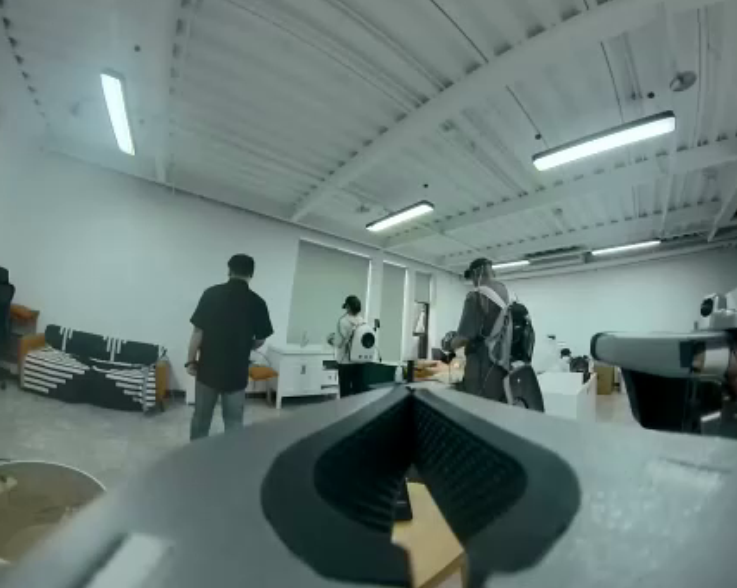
(1) How far from the camera would you say the surface at 302,152 is?
Options: 15.7 feet | 8.1 feet
Solution: 8.1 feet
(2) So how far away from us is the surface at 258,106 in this picture?
Options: 10.0 feet | 27.9 feet | 6.0 feet | 16.7 feet
Solution: 6.0 feet
(3) Need depth of the surface at 565,75 from the camera.
Options: 3.5 feet | 6.6 feet
Solution: 3.5 feet
